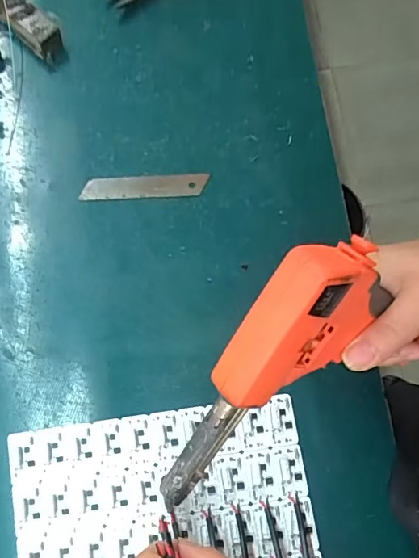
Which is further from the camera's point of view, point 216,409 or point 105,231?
point 105,231

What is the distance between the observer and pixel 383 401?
325 millimetres

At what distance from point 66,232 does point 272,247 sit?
15.3cm

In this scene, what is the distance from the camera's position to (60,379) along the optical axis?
30.9 centimetres

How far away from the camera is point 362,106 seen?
1.319 meters

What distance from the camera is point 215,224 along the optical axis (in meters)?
0.366

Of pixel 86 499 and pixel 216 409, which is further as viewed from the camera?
pixel 86 499

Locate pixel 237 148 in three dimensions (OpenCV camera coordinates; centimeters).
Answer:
(1.9, -9.4, 39.2)

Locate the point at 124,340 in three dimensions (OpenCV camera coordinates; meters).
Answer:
(-0.061, 0.046, 0.324)

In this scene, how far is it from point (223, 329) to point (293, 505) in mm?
130

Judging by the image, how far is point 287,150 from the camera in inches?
15.44

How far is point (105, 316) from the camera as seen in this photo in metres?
0.330

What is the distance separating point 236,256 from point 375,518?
0.679ft

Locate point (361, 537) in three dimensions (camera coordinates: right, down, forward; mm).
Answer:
(102, 172, 287)

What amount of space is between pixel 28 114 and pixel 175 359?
0.219 metres

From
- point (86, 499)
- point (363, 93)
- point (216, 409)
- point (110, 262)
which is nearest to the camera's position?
point (216, 409)

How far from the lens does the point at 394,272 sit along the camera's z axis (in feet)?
0.876

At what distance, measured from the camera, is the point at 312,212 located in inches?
14.79

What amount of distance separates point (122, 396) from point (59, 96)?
0.781 feet

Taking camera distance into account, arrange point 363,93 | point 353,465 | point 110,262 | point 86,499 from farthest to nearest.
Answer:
1. point 363,93
2. point 110,262
3. point 353,465
4. point 86,499

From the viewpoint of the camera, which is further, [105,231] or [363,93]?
[363,93]

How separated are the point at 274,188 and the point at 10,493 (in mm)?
293

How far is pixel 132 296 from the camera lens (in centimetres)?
33.6
